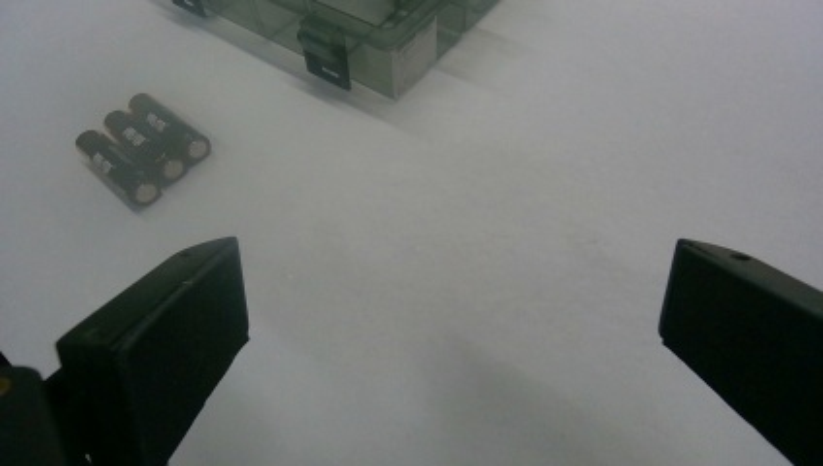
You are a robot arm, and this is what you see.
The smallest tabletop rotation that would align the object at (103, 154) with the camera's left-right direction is 42 degrees.
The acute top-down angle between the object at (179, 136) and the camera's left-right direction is 38 degrees.
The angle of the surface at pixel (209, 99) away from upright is 90 degrees.
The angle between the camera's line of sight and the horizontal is 60 degrees.
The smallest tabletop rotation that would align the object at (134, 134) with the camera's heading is 43 degrees.
